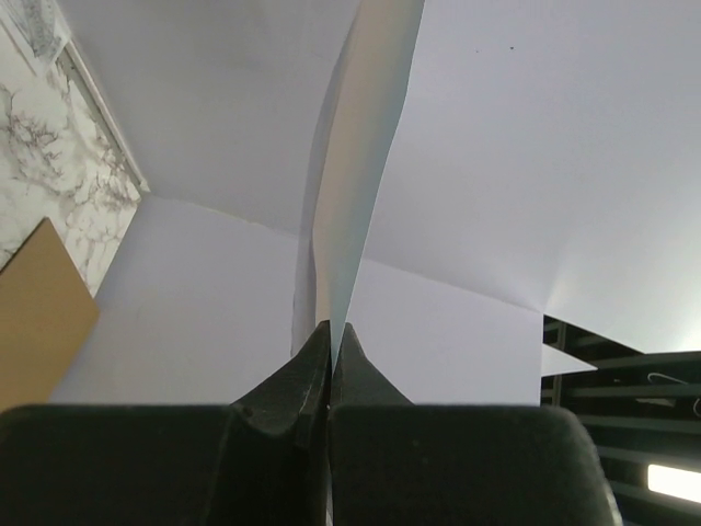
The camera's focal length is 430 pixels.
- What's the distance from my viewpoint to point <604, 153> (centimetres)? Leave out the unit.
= 47.7
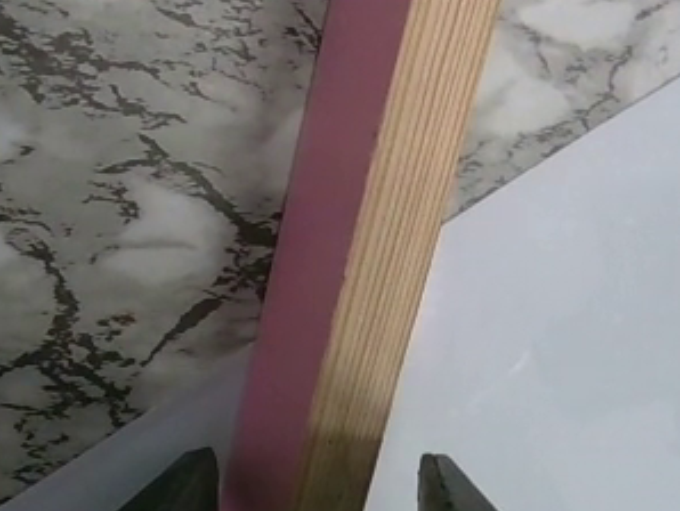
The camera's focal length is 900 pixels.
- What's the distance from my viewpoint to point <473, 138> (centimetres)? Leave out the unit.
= 15.8
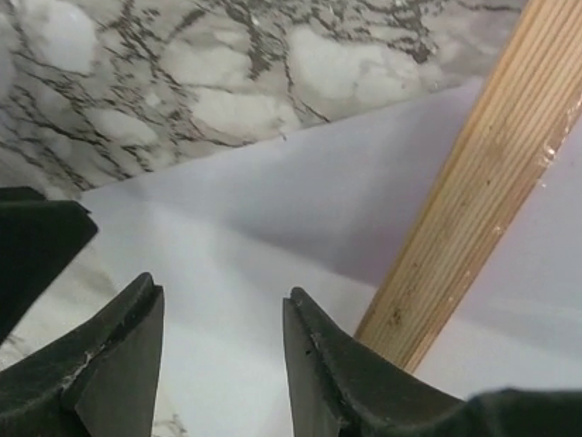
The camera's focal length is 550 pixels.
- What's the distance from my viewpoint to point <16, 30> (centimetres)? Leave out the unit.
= 16.8
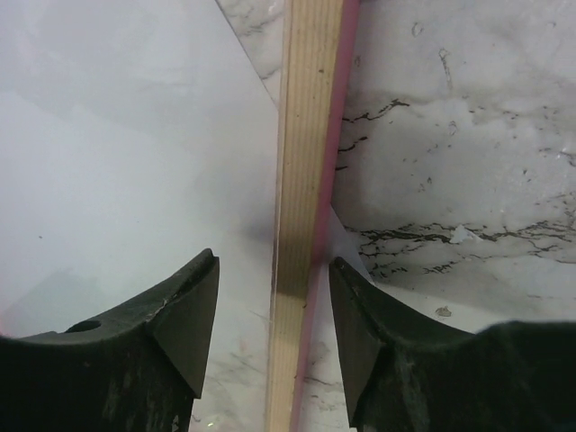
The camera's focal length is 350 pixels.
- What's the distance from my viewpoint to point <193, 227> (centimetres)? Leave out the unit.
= 17.3
